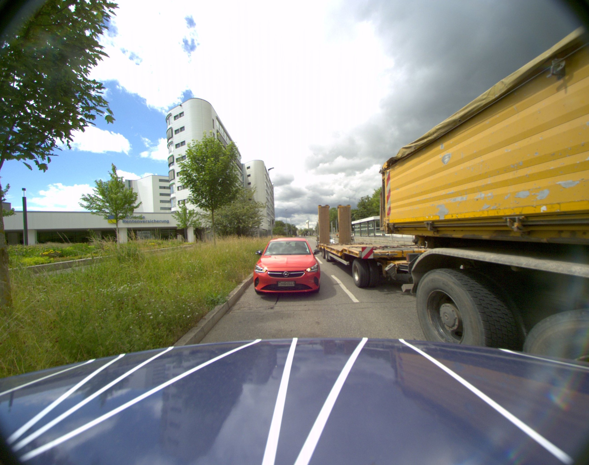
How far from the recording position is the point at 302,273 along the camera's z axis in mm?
4875

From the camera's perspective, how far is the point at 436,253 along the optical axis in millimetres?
2747

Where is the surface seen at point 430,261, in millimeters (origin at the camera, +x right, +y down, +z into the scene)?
(1868, 371, 2860)

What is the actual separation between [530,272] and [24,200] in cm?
3099

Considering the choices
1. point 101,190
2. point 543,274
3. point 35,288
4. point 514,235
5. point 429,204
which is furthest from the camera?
point 101,190

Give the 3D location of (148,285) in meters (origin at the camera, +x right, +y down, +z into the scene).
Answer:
(-3.80, 1.31, 5.35)

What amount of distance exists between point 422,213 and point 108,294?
6.62 meters

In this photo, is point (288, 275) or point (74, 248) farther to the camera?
point (74, 248)

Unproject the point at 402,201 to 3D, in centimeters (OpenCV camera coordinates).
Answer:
(154, -48, 297)

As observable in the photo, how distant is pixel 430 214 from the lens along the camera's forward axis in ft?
7.70

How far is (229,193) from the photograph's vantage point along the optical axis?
11747 mm

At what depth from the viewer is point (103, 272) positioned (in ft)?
20.1

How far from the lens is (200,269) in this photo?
618 cm

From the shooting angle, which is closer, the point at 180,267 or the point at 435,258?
the point at 435,258

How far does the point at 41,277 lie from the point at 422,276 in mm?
8316

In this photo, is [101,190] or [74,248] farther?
[74,248]

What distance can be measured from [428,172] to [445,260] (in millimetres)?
1253

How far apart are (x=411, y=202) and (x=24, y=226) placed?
1775 inches

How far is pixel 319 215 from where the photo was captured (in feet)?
47.2

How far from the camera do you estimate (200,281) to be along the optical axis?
5510mm

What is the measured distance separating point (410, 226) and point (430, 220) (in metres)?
0.42

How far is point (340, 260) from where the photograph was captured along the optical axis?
289 inches

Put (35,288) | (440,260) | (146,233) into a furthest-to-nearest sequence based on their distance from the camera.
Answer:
(146,233) → (35,288) → (440,260)
